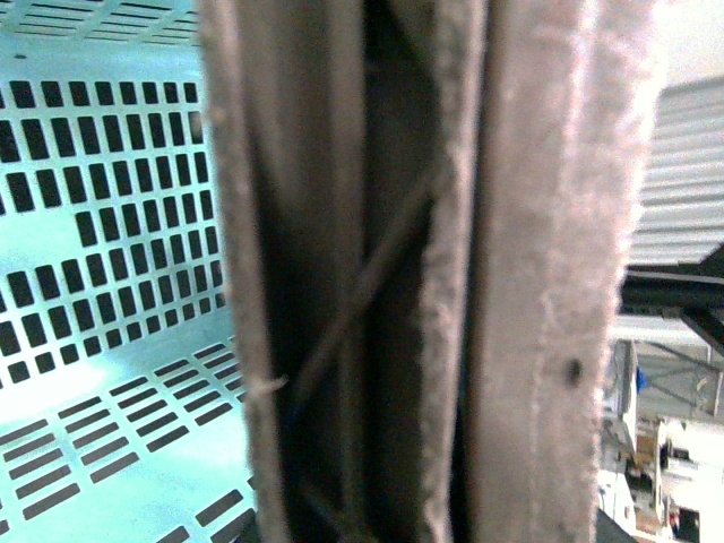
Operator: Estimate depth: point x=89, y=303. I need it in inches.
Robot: Approx. 2.1 in
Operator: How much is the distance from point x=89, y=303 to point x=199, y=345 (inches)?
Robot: Approx. 0.7 in
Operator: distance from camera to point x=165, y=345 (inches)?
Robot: Approx. 2.5 in
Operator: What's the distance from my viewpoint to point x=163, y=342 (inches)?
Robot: Approx. 2.5 in
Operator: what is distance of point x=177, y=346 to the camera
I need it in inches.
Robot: Approx. 2.5 in
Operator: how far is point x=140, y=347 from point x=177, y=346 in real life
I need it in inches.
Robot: Approx. 0.2 in
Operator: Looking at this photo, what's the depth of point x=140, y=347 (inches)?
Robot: Approx. 2.4 in
